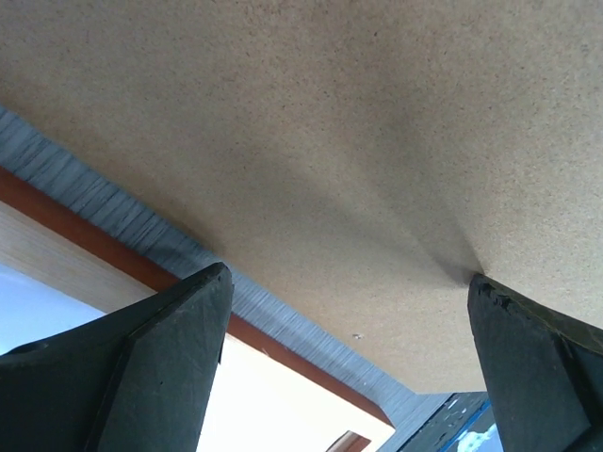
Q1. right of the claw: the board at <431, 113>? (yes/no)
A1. yes

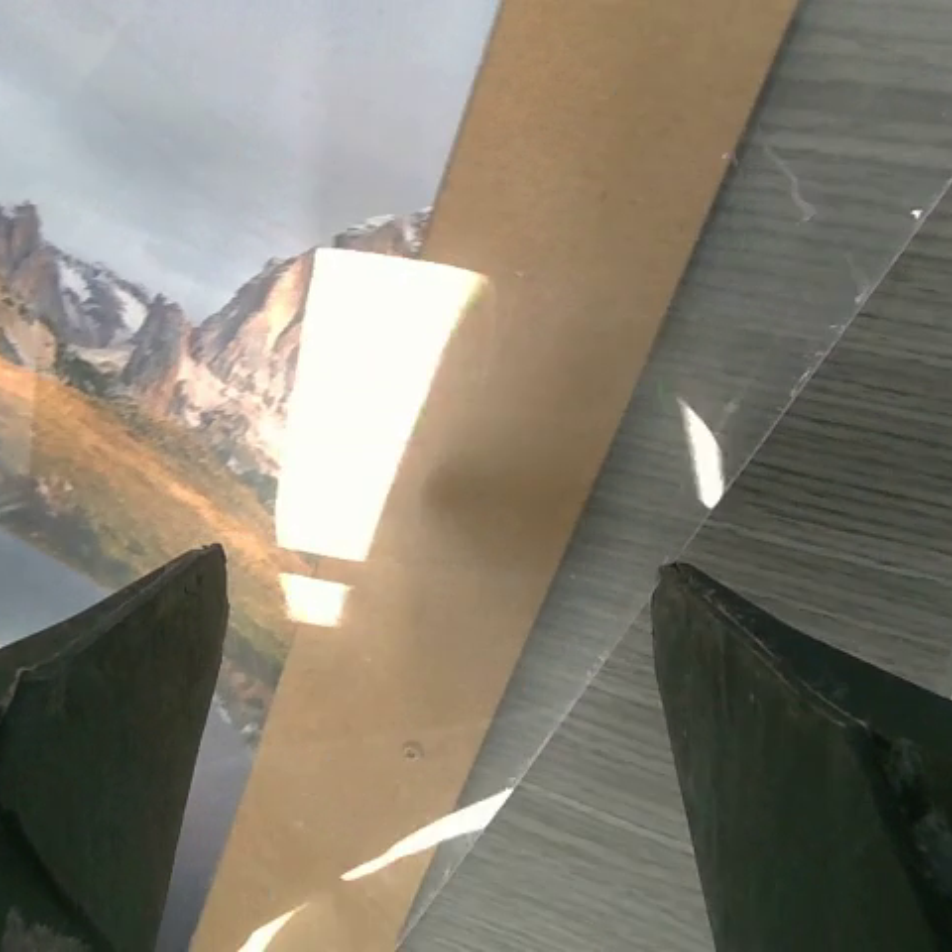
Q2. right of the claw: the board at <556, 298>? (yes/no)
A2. yes

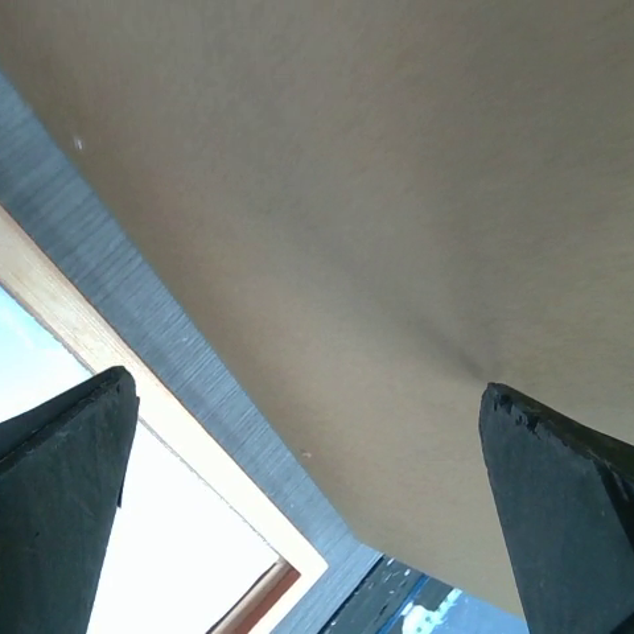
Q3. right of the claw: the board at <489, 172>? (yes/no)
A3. yes

